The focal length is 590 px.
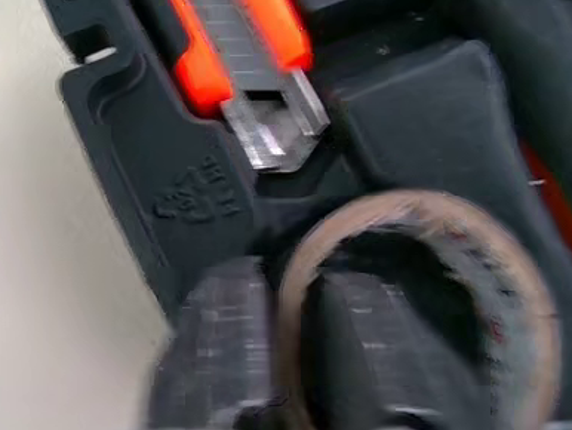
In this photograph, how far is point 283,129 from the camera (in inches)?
4.97

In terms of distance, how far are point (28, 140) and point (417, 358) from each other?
0.114 meters

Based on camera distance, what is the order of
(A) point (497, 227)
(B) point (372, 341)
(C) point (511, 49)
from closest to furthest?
(B) point (372, 341), (A) point (497, 227), (C) point (511, 49)

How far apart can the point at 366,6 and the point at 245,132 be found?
4.3cm

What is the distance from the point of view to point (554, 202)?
12.6 cm

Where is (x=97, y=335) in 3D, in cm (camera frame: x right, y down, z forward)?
(-4.3, 2.8, 13.1)

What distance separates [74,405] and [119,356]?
0.048 ft

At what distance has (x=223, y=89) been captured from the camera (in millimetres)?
125

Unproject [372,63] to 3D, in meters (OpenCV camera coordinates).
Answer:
(0.020, -0.035, 0.140)

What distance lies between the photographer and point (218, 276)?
0.097 m

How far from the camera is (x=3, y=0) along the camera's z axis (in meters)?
0.156

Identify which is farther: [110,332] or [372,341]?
[110,332]

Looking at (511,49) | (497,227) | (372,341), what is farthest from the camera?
(511,49)

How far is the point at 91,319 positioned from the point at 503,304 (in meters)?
0.088

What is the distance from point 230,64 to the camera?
0.417ft

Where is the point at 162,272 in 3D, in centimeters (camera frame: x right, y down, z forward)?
(-2.3, 1.1, 10.9)

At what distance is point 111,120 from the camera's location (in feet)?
0.388

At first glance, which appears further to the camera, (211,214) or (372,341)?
(211,214)

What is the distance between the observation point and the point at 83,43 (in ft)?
0.403

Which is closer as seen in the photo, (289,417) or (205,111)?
(289,417)

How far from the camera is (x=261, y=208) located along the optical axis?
0.381 feet

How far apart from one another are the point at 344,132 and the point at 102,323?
0.227 feet
